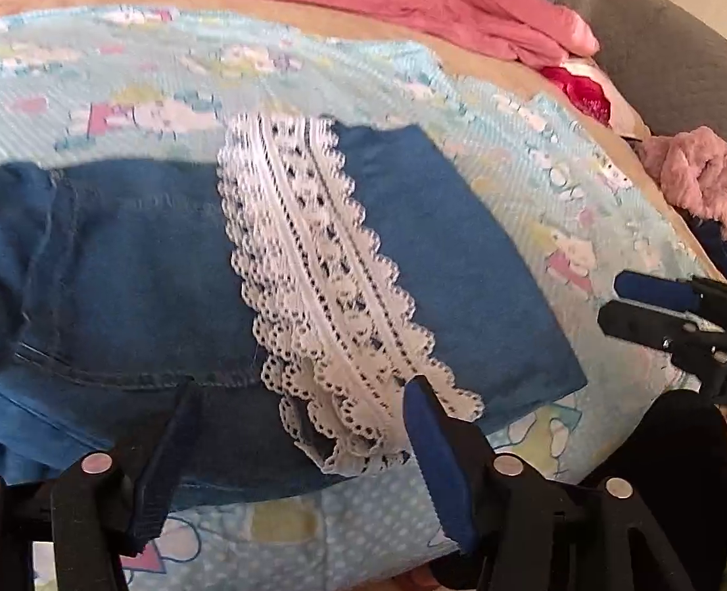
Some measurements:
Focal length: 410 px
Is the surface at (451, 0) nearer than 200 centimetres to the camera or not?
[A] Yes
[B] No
A
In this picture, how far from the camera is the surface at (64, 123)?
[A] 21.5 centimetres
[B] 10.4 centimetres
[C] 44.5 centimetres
A
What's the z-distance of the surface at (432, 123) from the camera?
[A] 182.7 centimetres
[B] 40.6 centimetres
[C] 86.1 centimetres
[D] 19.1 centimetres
B
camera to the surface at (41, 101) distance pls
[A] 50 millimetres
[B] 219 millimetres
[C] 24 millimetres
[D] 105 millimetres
B
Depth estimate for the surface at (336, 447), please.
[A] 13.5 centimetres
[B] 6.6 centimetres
A
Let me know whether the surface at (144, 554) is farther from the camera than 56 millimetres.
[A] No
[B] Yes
B
